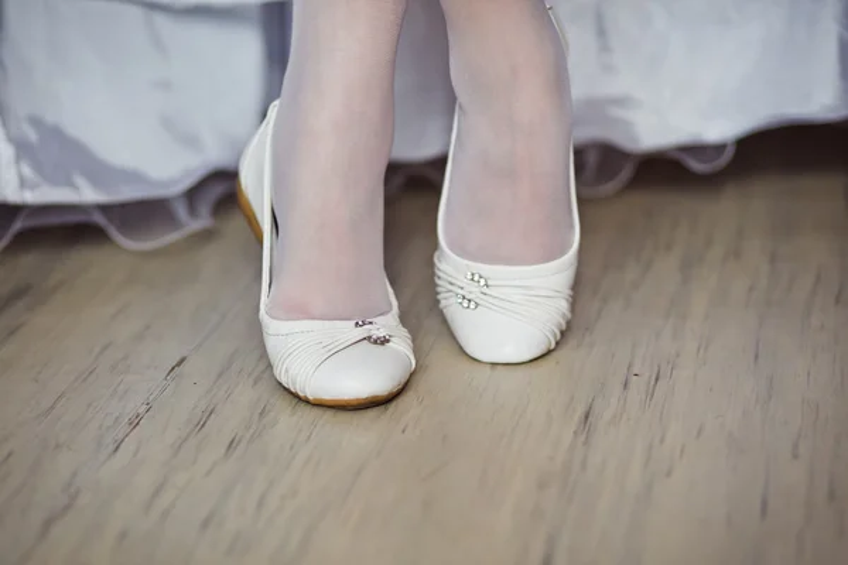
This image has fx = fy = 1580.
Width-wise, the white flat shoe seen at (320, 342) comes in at 3.0 in.
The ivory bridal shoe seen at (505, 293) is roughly 3.0 in across.
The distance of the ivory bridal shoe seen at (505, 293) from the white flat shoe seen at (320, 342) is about 4.4 in.
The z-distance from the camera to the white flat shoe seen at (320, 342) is 34.5 in.
